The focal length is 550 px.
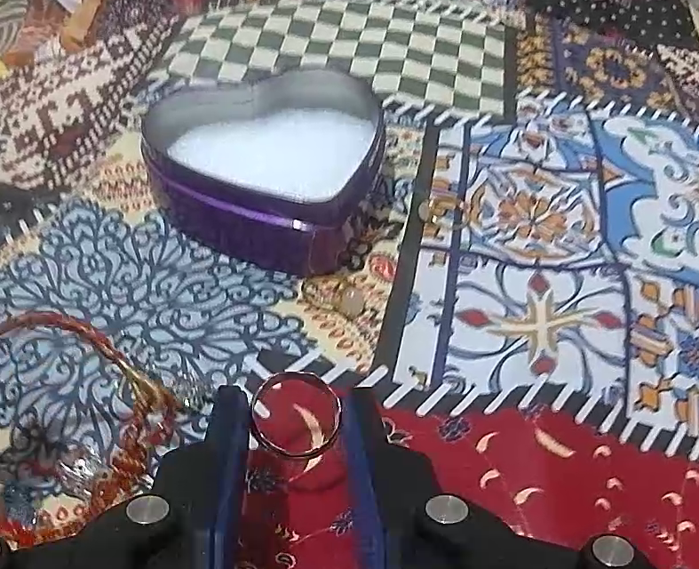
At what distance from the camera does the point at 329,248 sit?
19.0cm

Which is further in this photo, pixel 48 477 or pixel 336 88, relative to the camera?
pixel 336 88

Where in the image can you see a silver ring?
(296, 412)

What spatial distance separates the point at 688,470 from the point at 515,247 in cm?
10.9

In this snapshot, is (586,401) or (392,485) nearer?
(392,485)

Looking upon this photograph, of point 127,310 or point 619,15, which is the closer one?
point 127,310

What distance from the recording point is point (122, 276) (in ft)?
0.624

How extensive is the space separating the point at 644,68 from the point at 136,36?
1.130ft

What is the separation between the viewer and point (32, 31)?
2.742 feet

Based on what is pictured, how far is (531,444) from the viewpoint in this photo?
0.140 meters

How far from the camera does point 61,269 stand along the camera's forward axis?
0.187m

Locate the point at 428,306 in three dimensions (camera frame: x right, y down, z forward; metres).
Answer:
(0.027, 0.007, 0.187)

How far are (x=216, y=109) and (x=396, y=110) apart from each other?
9.4 cm

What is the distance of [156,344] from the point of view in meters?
0.167

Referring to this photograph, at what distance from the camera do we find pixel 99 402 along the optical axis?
0.151 meters

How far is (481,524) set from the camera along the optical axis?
0.079m

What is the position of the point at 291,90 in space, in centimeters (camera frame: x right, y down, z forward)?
(-2.4, -8.6, 23.2)

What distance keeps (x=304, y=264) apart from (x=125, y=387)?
7.5cm

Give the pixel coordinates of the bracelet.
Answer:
[91, 359]
